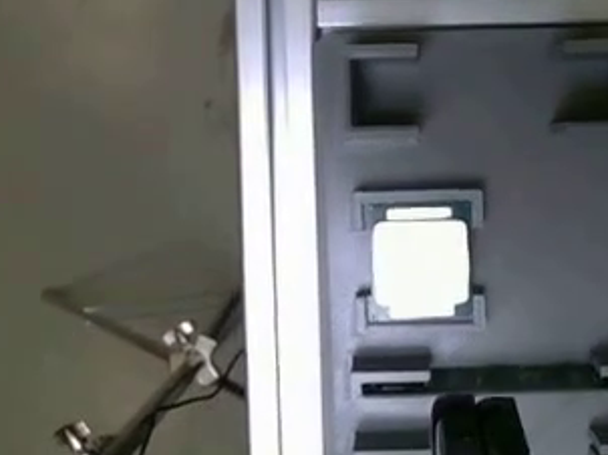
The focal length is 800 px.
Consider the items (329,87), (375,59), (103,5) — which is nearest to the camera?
(375,59)

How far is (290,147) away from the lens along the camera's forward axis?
1.203ft

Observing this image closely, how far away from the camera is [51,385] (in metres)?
1.250

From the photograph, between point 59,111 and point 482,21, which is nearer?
point 482,21

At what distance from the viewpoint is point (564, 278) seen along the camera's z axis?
352 millimetres

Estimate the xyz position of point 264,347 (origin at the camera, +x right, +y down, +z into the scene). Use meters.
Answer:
(-0.017, 0.056, 0.379)

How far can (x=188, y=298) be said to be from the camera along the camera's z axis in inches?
47.64

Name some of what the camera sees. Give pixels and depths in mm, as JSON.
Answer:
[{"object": "cpu", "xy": [419, 266], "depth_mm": 345}, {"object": "grey holder", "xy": [556, 166], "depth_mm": 347}]

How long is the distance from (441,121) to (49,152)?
0.973 meters

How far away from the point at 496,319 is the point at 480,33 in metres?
0.130

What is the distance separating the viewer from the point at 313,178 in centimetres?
36.5

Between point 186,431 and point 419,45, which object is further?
point 186,431

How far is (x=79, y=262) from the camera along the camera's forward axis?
1227mm

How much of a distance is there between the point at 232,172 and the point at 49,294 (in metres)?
0.332

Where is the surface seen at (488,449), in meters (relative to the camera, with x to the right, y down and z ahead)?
(0.030, 0.036, 0.128)

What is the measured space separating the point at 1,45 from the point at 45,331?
43.0 centimetres

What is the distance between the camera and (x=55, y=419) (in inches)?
49.37

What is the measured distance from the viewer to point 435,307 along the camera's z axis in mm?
347
